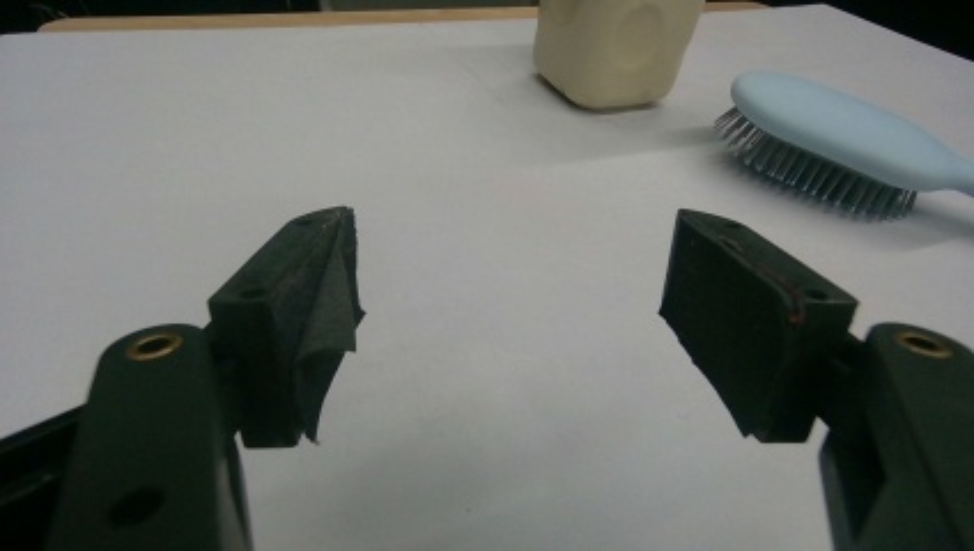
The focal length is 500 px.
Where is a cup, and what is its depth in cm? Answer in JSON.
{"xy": [619, 47], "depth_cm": 29.1}
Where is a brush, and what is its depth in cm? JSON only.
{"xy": [841, 143], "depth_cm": 24.7}
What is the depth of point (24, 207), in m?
0.203
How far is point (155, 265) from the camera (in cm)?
18.8
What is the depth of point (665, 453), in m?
0.154
